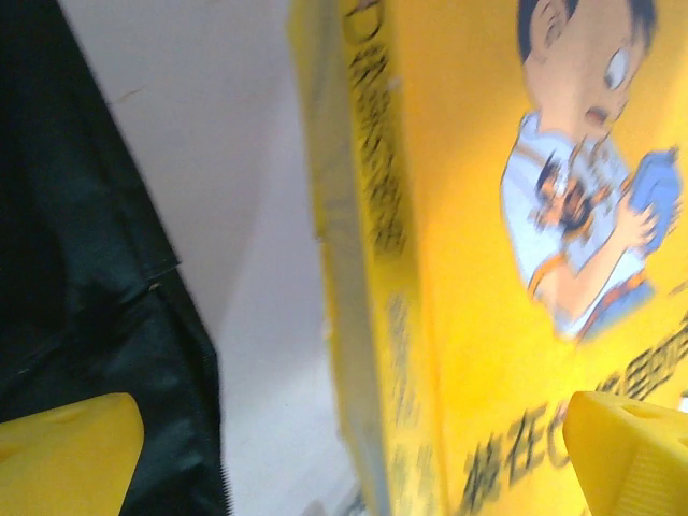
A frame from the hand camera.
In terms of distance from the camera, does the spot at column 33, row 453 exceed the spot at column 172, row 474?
No

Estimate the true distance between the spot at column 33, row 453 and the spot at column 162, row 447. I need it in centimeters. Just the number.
15.8

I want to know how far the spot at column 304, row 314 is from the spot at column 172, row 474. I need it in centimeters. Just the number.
19.8

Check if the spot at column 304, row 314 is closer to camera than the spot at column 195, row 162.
No

